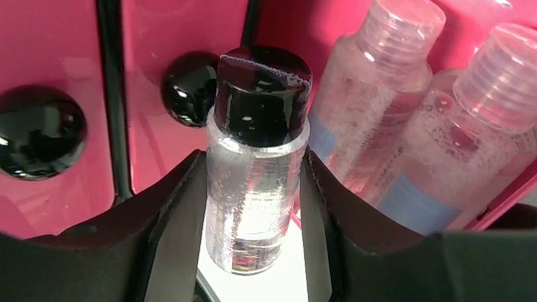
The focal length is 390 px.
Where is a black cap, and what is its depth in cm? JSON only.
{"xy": [264, 81], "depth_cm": 11.2}
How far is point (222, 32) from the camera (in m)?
0.149
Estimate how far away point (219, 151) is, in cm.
12.2
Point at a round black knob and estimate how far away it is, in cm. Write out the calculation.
Location: (34, 126)
Opposite edges: (18, 177), (48, 87)
Apparent size = √((48 - 18)² + (177 - 87)²) = 95 px
Physical size ≈ 2.9 cm
Depth = focal length · physical size / apparent size = 390 · 2.9 / 95 = 11.9 cm
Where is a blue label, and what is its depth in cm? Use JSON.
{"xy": [409, 207], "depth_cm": 13.8}
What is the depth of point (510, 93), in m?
0.109
